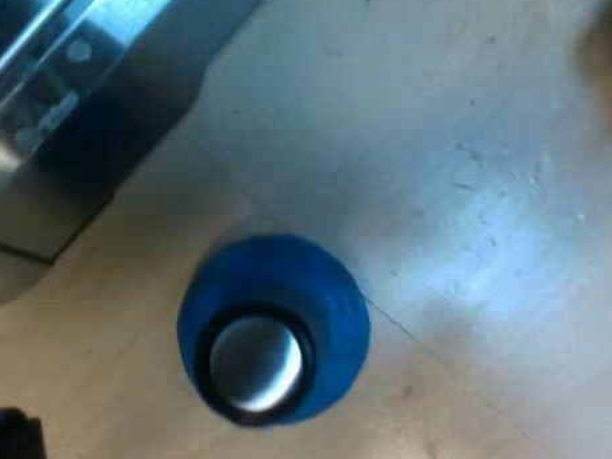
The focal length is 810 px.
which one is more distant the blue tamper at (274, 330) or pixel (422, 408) pixel (422, 408)
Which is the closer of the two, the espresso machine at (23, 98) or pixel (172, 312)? the espresso machine at (23, 98)
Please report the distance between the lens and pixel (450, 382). 22.2cm
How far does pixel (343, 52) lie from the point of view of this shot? 22.6cm
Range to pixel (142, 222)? 22.6cm
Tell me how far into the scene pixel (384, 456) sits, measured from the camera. 22.2cm
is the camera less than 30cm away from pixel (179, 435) yes
